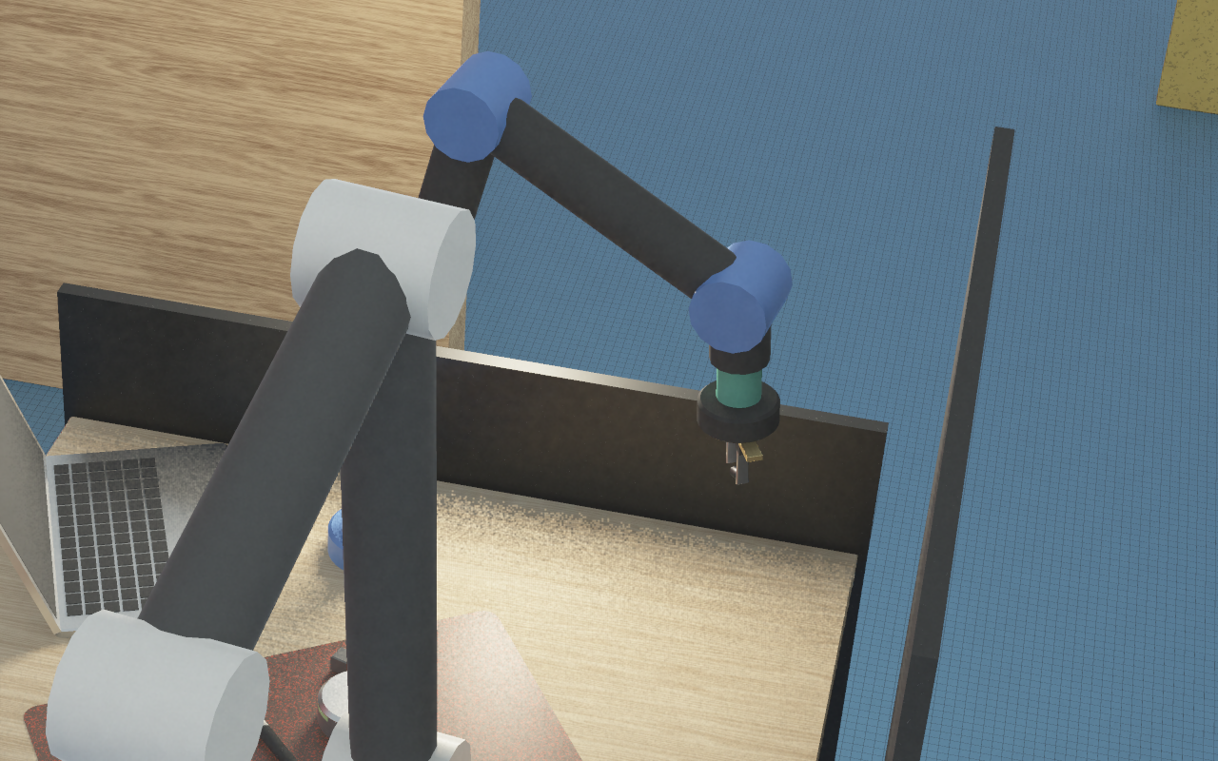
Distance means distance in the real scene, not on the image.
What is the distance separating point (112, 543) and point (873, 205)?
2.605 m

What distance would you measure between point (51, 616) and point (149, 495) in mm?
246

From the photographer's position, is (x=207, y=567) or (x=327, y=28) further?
(x=327, y=28)

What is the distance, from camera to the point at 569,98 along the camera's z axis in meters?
5.406

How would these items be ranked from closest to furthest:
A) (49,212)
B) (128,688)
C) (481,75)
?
(128,688) → (481,75) → (49,212)

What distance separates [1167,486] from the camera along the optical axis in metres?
4.421

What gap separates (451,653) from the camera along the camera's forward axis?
2.708 metres

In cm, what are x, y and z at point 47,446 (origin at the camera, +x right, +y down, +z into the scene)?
(-92.2, 10.8, 429.4)

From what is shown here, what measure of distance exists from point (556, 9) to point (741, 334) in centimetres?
337.3

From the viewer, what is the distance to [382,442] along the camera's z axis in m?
2.061

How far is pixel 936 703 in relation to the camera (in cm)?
392.1

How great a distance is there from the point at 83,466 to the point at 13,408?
0.108 metres

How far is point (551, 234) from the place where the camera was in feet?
16.259

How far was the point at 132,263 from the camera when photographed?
4254mm

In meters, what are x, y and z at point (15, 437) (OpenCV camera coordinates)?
(-0.636, 0.061, 2.806)

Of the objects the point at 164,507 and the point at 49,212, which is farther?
the point at 49,212

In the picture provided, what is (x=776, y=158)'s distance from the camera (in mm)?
5259

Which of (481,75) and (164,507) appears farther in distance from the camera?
(164,507)

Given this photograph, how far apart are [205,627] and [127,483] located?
1206 millimetres

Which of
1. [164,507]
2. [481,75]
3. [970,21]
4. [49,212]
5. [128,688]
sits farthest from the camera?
[970,21]

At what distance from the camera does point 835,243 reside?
5000mm

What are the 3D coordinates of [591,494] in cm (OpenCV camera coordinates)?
(-2.0, 12.7, 292.9)

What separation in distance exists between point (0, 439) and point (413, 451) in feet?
2.673
